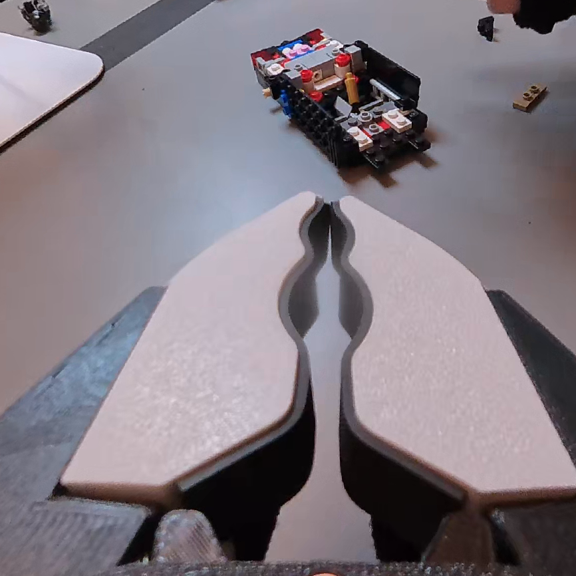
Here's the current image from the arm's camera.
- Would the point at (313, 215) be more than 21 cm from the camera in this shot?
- no
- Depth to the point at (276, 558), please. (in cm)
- 17.0 cm
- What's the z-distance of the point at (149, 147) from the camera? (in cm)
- 31.1 cm
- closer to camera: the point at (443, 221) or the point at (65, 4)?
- the point at (443, 221)
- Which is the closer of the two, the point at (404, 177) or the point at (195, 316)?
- the point at (195, 316)
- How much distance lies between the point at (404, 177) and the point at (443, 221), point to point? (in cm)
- 3.5 cm
